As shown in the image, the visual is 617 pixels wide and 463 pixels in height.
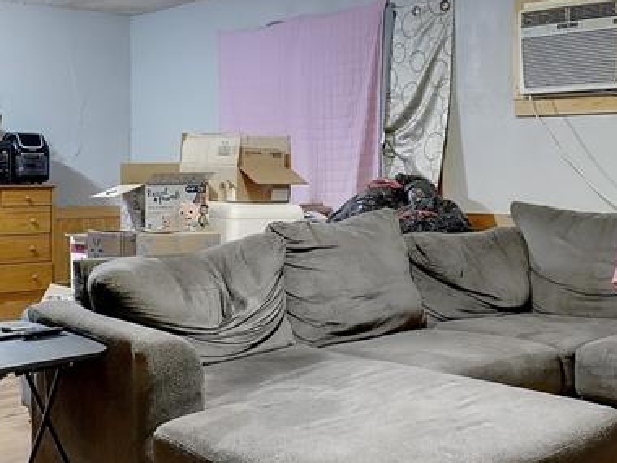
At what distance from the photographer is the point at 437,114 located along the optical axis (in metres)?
4.82

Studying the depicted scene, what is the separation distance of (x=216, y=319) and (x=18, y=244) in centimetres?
359

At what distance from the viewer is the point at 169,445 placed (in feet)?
6.96

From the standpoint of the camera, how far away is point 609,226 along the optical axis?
12.5ft

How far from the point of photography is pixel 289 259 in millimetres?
3284

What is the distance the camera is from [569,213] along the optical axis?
400cm

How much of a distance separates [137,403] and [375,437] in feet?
2.13

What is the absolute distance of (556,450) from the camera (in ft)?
6.49

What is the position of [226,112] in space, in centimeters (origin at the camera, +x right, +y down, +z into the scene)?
(-57, -82, 615)

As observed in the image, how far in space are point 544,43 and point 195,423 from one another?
2890 mm

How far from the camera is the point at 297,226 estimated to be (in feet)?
11.0

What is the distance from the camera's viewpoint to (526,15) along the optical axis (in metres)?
4.35

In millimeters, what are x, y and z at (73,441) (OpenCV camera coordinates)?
(-685, 613, 2596)

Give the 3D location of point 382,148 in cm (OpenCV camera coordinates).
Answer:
(43, -48, 513)

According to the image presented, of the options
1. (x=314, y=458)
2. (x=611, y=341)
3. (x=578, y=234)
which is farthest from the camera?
(x=578, y=234)

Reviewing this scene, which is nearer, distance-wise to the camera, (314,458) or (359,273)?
(314,458)

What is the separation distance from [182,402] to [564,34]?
2.79 meters

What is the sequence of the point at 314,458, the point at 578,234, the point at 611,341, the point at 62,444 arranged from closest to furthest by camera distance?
the point at 314,458, the point at 62,444, the point at 611,341, the point at 578,234

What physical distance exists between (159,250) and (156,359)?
1682 millimetres

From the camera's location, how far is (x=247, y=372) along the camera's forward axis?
8.90 feet

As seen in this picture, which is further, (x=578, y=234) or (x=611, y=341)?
(x=578, y=234)

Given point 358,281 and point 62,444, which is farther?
point 358,281

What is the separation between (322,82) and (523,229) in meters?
1.84
